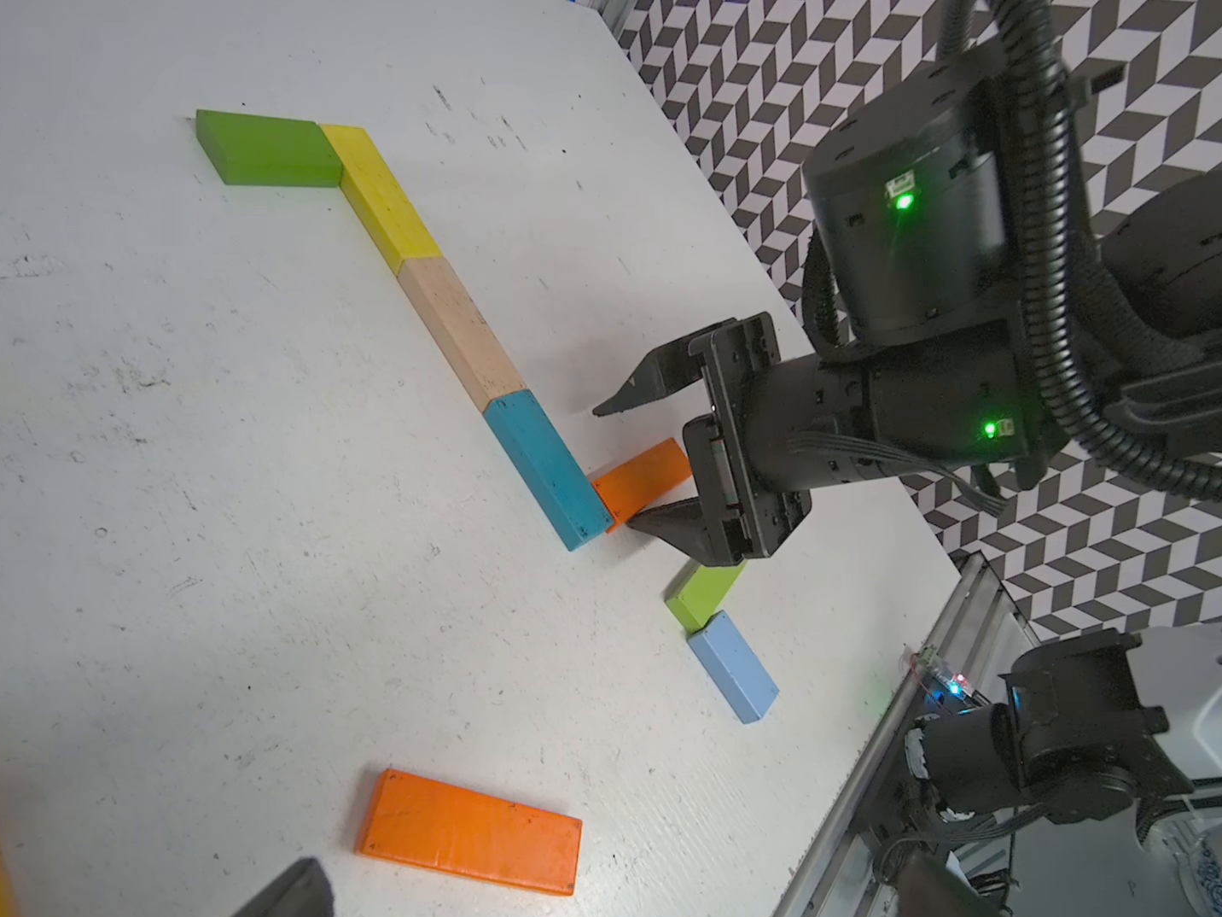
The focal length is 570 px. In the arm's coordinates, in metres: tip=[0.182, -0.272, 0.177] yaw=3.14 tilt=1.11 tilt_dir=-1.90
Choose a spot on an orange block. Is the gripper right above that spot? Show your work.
Orange block: pixel (440, 826)
Where the gripper would land: (355, 898)
Error right in the image ≈ 0.025 m
Error up in the image ≈ 0.022 m
Image right, in the arm's axes = (cos(yaw), sin(yaw)) = (cos(3.14), sin(3.14)) = (-1.000, 0.002)
Image up, in the arm's axes = (-sin(yaw), cos(yaw)) = (-0.002, -1.000)
Move = error right * image right + error up * image up = 0.025 * (-1.000, 0.002) + 0.022 * (-0.002, -1.000) = (-0.025, -0.022) m
Target = tip + move = (0.182, -0.272) + (-0.025, -0.022) = (0.157, -0.294) m
Distance to move = sqrt((-0.025)^2 + (-0.022)^2) = 0.033 m
Lined up (within 0.02 m)? 0.033 >= 0.02, so no
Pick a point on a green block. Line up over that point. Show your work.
Green block: pixel (264, 151)
Where the gripper would land: (355, 898)
Error right in the image ≈ -0.116 m
Error up in the image ≈ 0.315 m
Image right, in the arm's axes = (cos(yaw), sin(yaw)) = (cos(3.14), sin(3.14)) = (-1.000, 0.002)
Image up, in the arm's axes = (-sin(yaw), cos(yaw)) = (-0.002, -1.000)
Move = error right * image right + error up * image up = -0.116 * (-1.000, 0.002) + 0.315 * (-0.002, -1.000) = (0.115, -0.315) m
Target = tip + move = (0.182, -0.272) + (0.115, -0.315) = (0.297, -0.587) m
Distance to move = sqrt(0.115^2 + (-0.315)^2) = 0.335 m
Lined up before the move (within 0.02 m)? 0.335 >= 0.02, so no
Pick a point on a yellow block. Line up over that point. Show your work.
Yellow block: pixel (372, 189)
Where the gripper would land: (355, 898)
Error right in the image ≈ -0.063 m (measured in the arm's xy plane; from this camera angle, the point appears right of the landing spot)
Error up in the image ≈ 0.332 m
Image right, in the arm's axes = (cos(yaw), sin(yaw)) = (cos(3.14), sin(3.14)) = (-1.000, 0.002)
Image up, in the arm's axes = (-sin(yaw), cos(yaw)) = (-0.002, -1.000)
Move = error right * image right + error up * image up = -0.063 * (-1.000, 0.002) + 0.332 * (-0.002, -1.000) = (0.062, -0.332) m
Target = tip + move = (0.182, -0.272) + (0.062, -0.332) = (0.244, -0.604) m
Distance to move = sqrt(0.062^2 + (-0.332)^2) = 0.338 m
Lined up before the move (within 0.02 m)? 0.338 >= 0.02, so no
